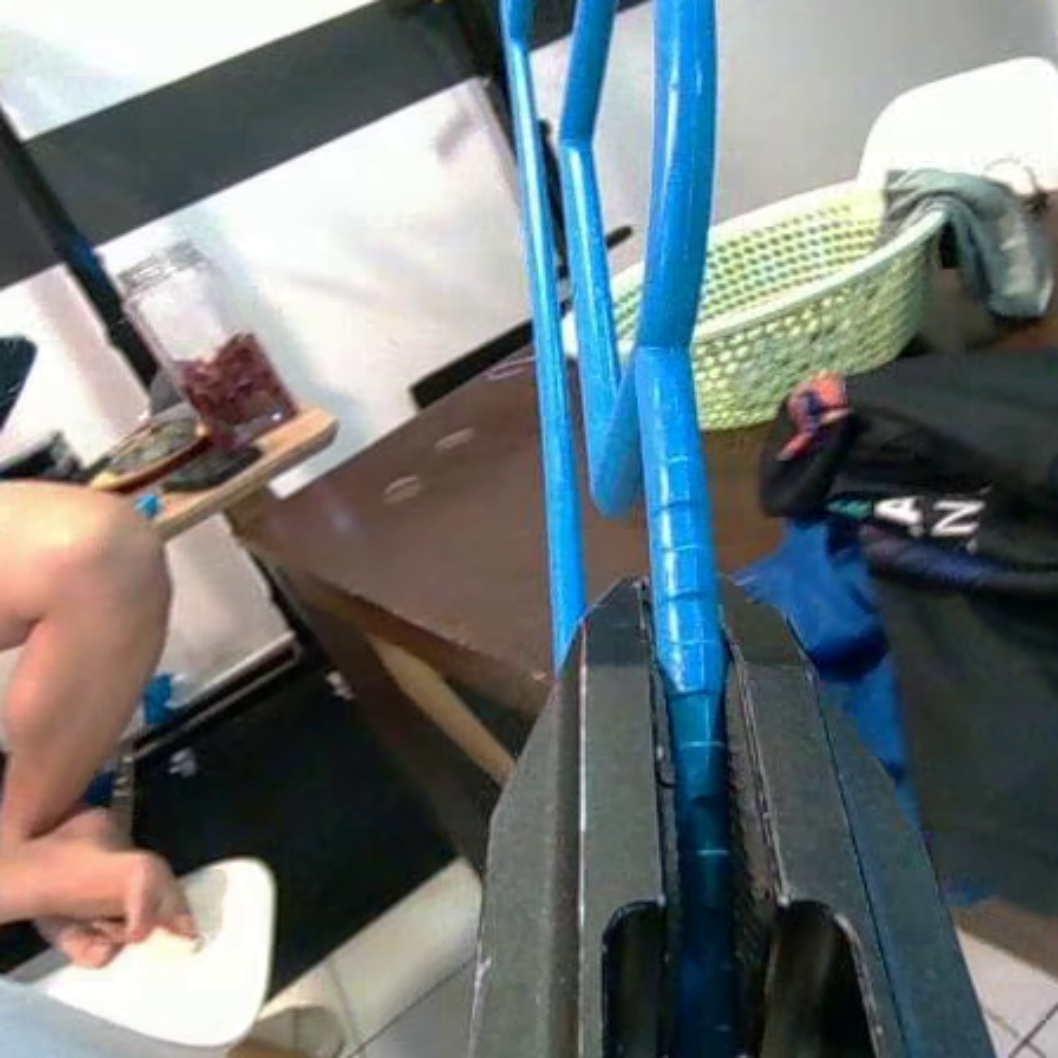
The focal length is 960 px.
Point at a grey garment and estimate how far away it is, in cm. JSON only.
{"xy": [1000, 244], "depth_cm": 61.5}
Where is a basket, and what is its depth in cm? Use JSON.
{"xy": [806, 301], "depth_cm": 55.5}
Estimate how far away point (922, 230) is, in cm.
59.4
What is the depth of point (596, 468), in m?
0.13
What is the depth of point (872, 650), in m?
0.33
